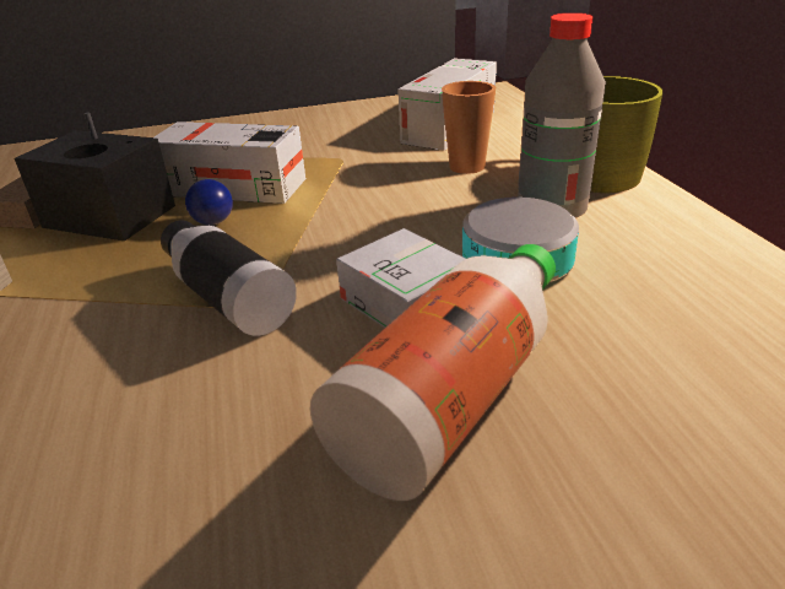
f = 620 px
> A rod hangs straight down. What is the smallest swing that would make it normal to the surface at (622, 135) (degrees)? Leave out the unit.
89
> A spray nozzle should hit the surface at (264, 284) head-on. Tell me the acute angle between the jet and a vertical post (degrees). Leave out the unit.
90
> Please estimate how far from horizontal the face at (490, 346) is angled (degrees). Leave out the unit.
53
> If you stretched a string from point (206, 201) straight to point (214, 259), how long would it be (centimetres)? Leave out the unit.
13.3
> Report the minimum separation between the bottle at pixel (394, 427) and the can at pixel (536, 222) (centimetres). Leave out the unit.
1.4
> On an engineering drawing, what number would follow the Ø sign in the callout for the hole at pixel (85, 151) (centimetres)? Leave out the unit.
3.6
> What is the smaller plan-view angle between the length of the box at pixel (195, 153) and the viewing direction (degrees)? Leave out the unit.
75
